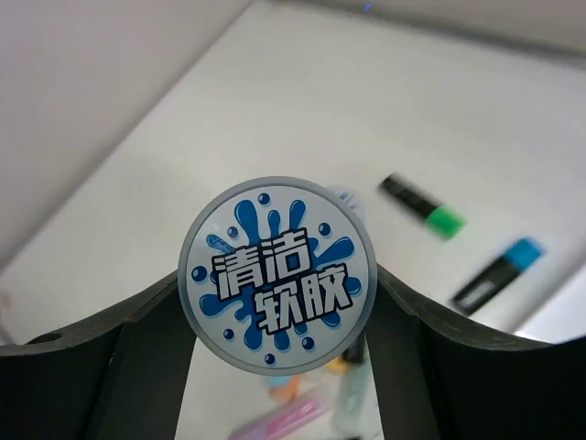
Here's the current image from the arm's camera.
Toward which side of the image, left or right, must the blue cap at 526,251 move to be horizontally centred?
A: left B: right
A: left
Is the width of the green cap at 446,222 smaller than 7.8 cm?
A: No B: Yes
B: Yes
